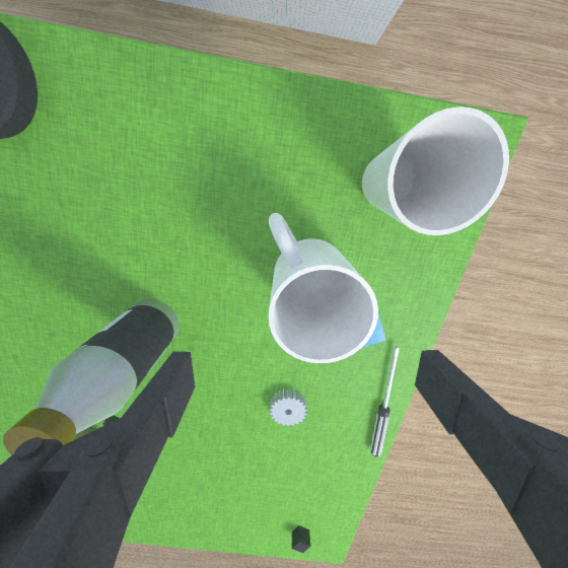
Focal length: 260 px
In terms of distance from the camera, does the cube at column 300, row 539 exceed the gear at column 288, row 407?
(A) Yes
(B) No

(A) Yes

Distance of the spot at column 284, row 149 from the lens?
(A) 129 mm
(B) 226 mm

(B) 226 mm

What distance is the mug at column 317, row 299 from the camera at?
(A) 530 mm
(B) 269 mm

(B) 269 mm

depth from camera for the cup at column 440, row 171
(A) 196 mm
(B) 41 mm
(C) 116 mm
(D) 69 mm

(A) 196 mm

